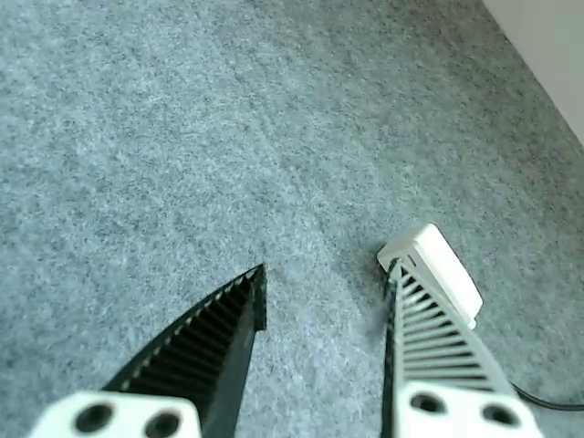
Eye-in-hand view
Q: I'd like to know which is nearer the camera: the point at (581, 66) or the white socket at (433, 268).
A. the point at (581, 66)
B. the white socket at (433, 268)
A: B. the white socket at (433, 268)
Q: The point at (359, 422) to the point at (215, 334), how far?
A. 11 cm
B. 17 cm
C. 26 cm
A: A. 11 cm
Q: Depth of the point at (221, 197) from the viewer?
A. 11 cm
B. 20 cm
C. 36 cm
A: B. 20 cm
